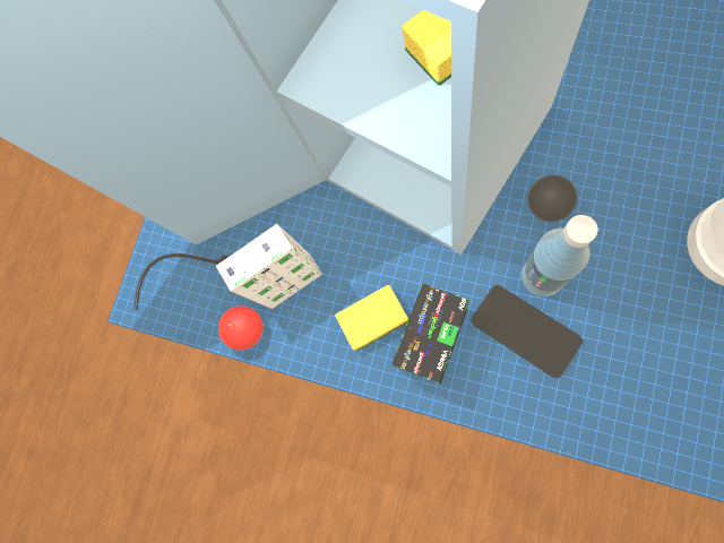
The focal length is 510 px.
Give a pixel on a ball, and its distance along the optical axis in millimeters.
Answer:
(552, 198), 700 millimeters

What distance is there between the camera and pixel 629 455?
26.56 inches

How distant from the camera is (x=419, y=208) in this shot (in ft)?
2.56

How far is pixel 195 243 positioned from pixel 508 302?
1.648 feet

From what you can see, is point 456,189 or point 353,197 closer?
point 456,189

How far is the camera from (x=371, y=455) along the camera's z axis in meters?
1.40

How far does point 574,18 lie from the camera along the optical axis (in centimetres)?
55.0

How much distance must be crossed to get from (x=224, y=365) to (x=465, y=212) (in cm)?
113.1

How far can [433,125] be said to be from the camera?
0.53 m

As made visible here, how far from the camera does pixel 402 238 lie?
0.79 m

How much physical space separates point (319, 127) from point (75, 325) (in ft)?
4.34

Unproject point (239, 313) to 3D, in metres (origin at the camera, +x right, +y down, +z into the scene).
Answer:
(-0.179, 0.062, 0.749)

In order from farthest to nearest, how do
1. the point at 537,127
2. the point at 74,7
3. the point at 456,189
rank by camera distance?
the point at 537,127 → the point at 456,189 → the point at 74,7

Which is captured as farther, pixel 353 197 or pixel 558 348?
pixel 353 197

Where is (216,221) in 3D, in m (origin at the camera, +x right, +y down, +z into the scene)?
(-0.227, -0.079, 0.801)

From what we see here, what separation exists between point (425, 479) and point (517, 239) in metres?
0.85

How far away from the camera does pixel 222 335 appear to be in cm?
74.9

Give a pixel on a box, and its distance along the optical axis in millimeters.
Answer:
(269, 268), 663 millimeters

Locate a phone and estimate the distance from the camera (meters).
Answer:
(526,330), 0.723 meters

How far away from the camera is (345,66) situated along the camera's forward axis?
22.30 inches
